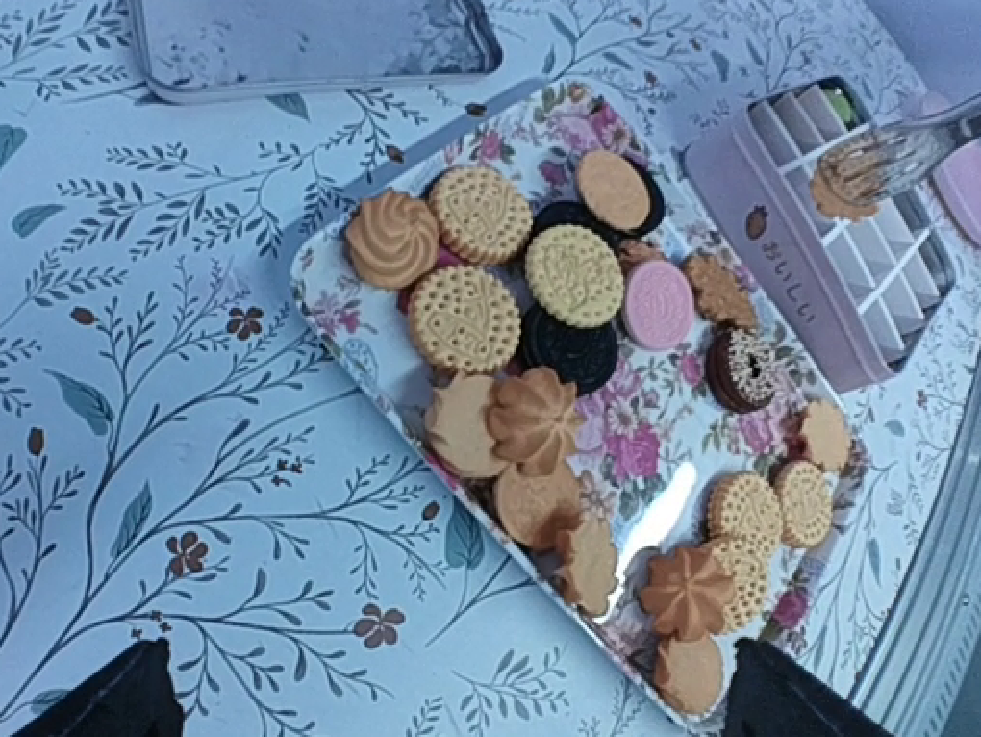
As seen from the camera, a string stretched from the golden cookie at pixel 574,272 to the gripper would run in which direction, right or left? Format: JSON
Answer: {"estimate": "left"}
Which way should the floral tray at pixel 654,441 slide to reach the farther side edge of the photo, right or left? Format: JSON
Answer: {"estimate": "left"}
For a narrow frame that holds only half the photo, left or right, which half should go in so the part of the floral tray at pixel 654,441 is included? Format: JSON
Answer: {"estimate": "right"}
